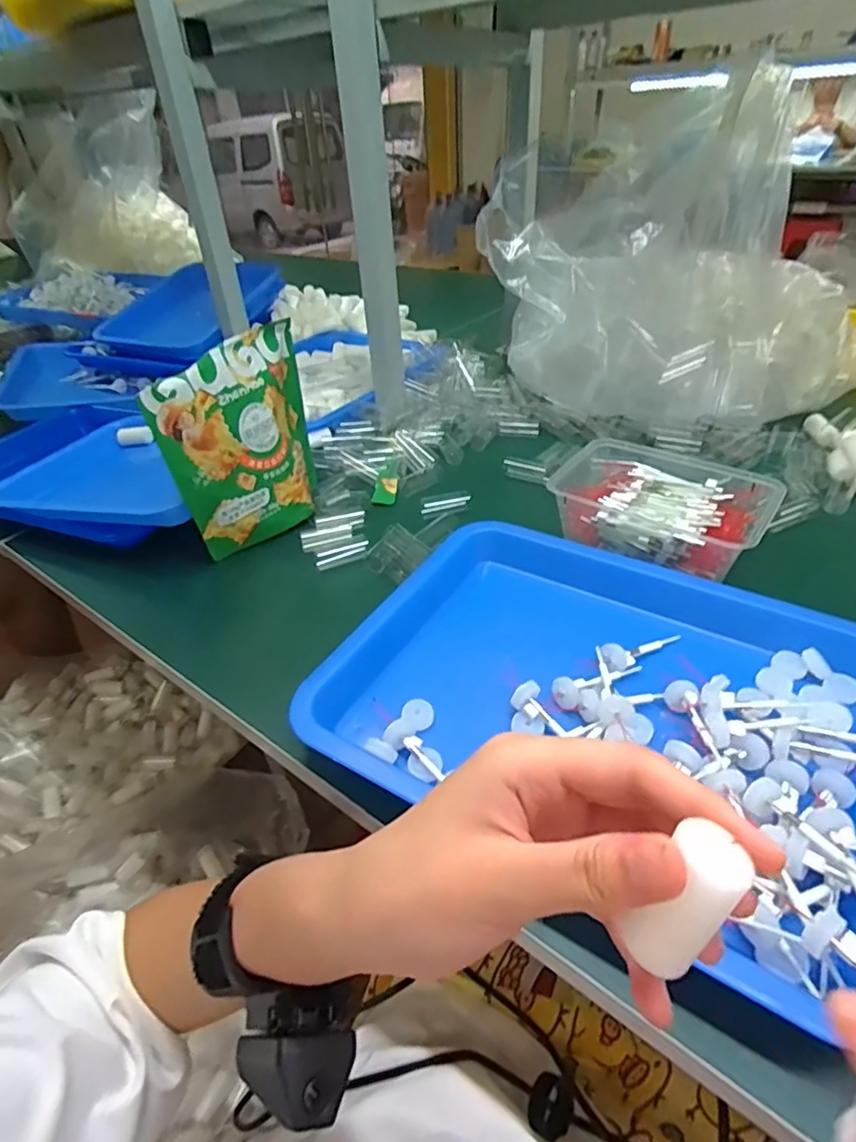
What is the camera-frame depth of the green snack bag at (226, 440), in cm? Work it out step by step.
Edge pixels: (210, 349), (293, 529)
Actual span across the line of sight ≈ 18.4 cm
Apparent span = √((293 − 210)² + (529 − 349)²) = 198 px
Focal length ≈ 580 px
Depth = focal length × actual span ÷ apparent span = 580 × 18.4 ÷ 198 = 53.9 cm
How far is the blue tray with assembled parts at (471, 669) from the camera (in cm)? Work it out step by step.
Edge pixels: (290, 725), (832, 1037)
Actual span across the line of sight ≈ 41.3 cm
Apparent span = √((832 − 290)² + (1037 − 725)²) = 625 px
Depth = focal length × actual span ÷ apparent span = 580 × 41.3 ÷ 625 = 38.3 cm
